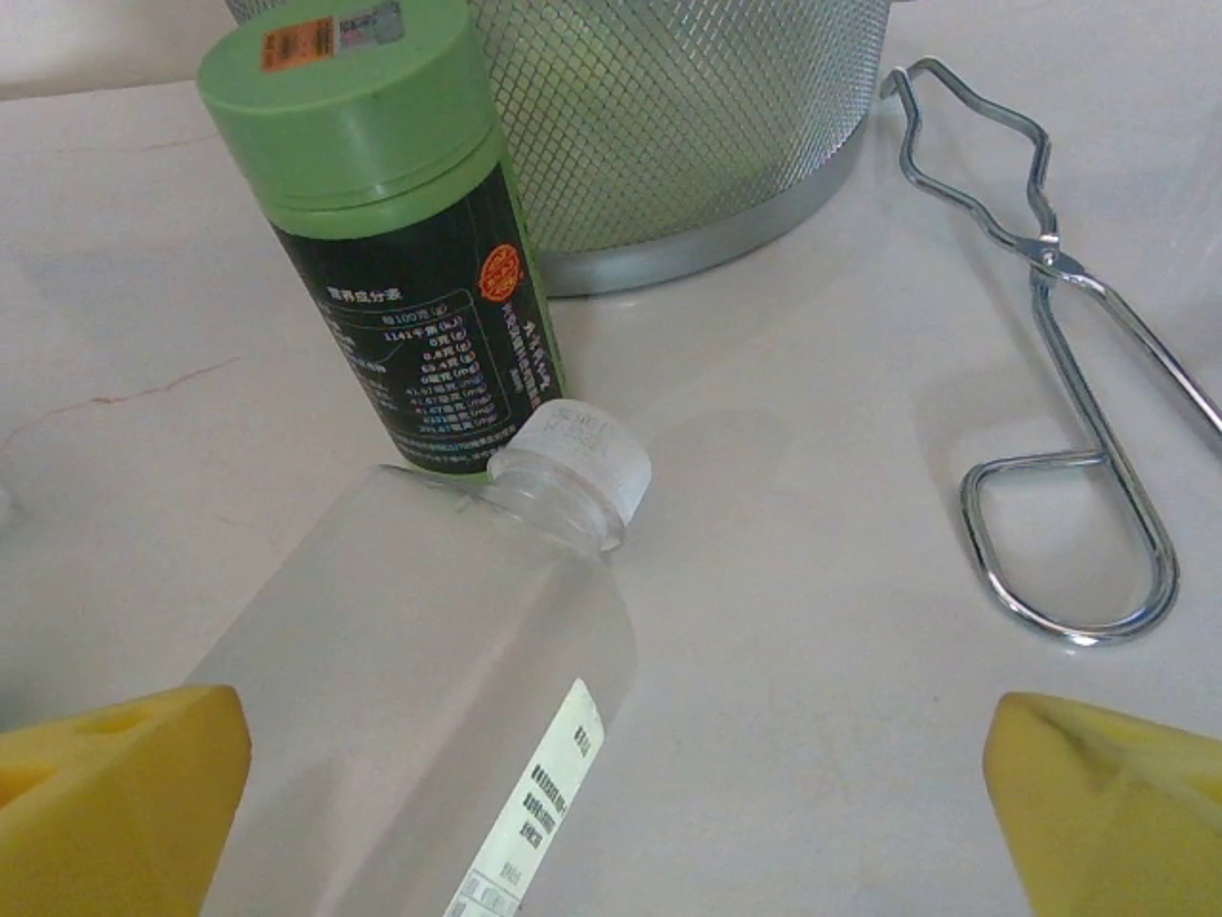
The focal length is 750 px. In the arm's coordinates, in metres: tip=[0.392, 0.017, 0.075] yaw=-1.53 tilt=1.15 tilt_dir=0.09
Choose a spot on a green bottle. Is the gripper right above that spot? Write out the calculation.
Green bottle: pixel (354, 115)
Where the gripper would land: (653, 839)
Gap right in the image ~ -0.038 m
Gap up in the image ~ 0.086 m
Image right, in the arm's axes = (cos(yaw), sin(yaw)) = (cos(-1.53), sin(-1.53)) = (0.041, -0.999)
Image up, in the arm's axes = (-sin(yaw), cos(yaw)) = (0.999, 0.041)
Move = gap right * image right + gap up * image up = -0.038 * (0.041, -0.999) + 0.086 * (0.999, 0.041) = (0.084, 0.041) m
New position = tip + move = (0.392, 0.017) + (0.084, 0.041) = (0.476, 0.058) m
Distance to move = sqrt(0.084**2 + 0.041**2) = 0.093 m
Lined up (within 0.02 m)? 0.093 >= 0.02, so no
